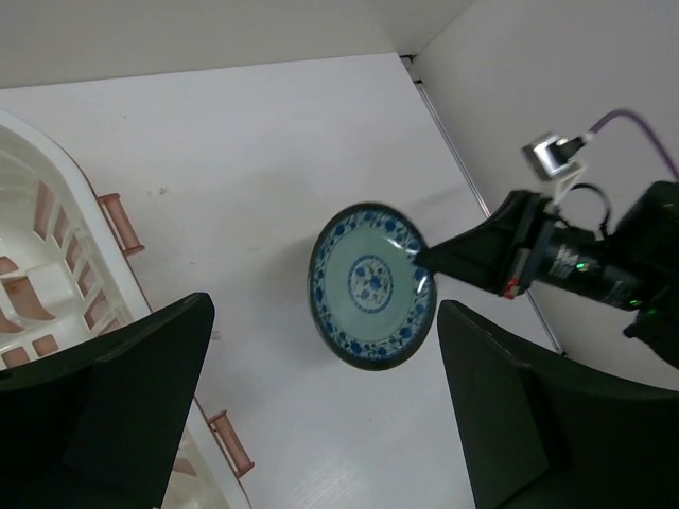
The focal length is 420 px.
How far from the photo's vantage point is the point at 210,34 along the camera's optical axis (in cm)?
48.1

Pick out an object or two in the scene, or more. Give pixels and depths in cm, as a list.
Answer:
- blue-white plate (371, 284): 39.4 cm

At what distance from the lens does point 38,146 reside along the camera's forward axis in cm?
26.1

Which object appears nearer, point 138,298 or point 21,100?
point 138,298

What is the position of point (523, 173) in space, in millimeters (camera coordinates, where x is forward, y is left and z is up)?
(764, -339, 157)

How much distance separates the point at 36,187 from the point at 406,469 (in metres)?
0.495

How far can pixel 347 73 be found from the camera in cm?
68.6

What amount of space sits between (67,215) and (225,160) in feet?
0.832

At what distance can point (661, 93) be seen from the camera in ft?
1.921

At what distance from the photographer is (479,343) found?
0.104 m

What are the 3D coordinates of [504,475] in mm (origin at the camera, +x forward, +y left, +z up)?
(88, -35, -46)

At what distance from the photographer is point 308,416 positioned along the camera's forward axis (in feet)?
1.564

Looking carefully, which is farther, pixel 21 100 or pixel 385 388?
pixel 385 388

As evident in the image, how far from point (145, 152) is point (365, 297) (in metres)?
0.299

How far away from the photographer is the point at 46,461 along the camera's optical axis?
0.225 feet

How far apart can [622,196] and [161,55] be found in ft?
2.290

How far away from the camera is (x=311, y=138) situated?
60.3cm

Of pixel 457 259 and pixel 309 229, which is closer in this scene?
pixel 457 259
